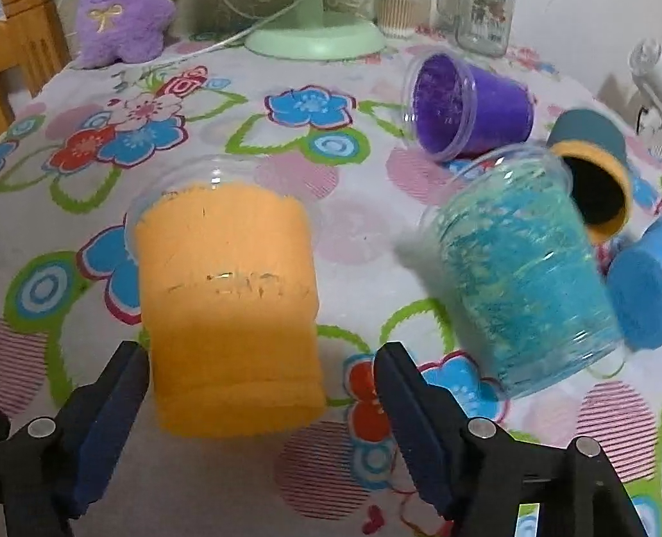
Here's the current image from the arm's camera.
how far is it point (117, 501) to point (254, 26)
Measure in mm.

478 mm

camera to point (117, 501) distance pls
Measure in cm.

11.2 cm

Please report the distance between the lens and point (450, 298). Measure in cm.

18.4 cm

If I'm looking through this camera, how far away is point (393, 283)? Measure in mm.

189 mm

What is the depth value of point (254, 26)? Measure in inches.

15.9 in

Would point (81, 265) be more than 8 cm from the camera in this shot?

Yep

